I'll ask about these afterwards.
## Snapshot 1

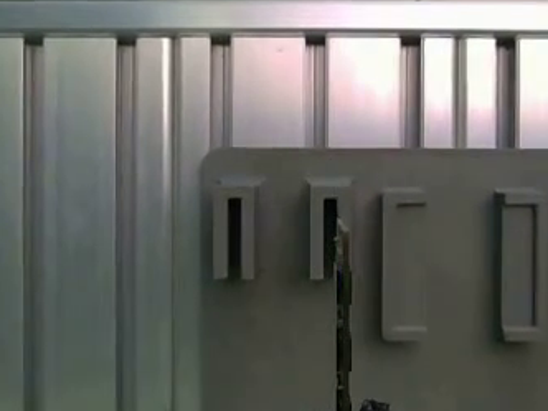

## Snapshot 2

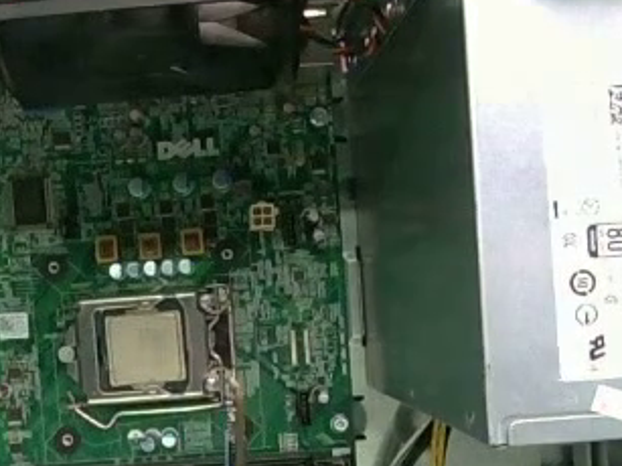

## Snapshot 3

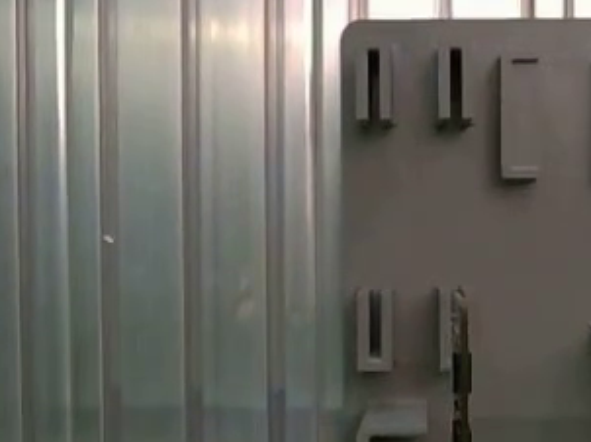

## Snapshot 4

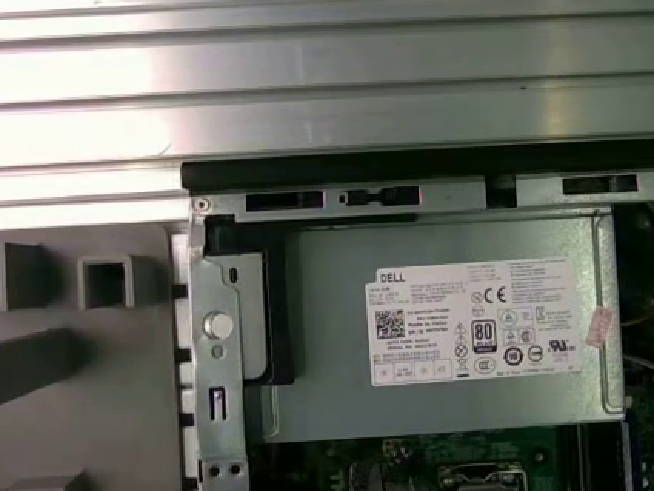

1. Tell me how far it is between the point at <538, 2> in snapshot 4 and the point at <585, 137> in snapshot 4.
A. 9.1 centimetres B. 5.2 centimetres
A
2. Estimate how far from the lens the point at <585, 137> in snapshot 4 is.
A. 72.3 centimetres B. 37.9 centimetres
B
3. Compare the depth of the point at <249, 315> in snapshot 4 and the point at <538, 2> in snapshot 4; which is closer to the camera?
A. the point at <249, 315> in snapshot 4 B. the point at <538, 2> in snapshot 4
A
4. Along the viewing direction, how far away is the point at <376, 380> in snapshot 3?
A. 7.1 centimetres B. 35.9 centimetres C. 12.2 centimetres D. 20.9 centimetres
B
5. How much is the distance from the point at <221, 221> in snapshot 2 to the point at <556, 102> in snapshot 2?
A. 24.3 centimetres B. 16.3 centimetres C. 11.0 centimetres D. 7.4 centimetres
B
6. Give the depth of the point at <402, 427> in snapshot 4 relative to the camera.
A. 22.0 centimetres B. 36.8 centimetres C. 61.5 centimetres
A
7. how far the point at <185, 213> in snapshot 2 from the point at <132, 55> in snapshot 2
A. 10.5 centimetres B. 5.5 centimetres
A
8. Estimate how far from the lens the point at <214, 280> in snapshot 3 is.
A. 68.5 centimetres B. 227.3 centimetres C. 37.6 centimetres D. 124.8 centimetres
C
